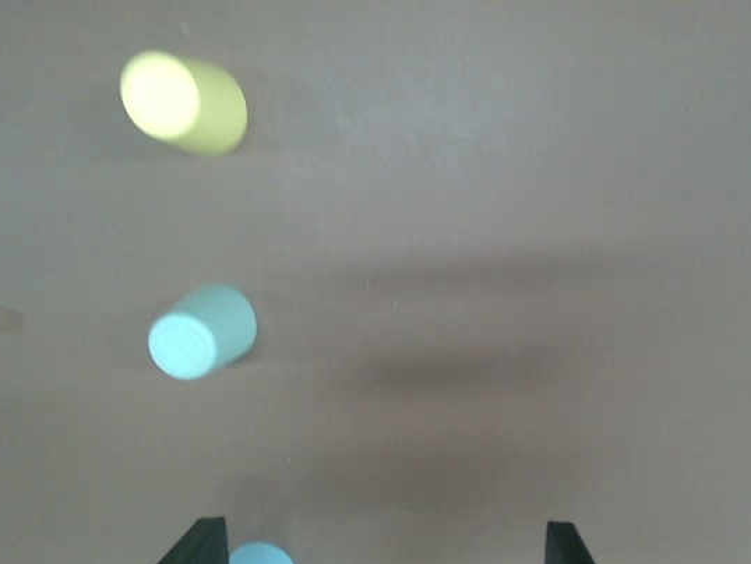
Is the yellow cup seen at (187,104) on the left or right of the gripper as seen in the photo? Left
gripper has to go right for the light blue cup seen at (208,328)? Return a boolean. False
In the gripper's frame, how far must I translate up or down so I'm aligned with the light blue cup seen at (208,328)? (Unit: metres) Up by 0.034 metres
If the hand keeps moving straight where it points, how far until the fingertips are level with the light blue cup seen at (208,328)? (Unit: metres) 0.286 metres
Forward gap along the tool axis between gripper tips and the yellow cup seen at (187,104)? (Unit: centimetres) 25.4 centimetres
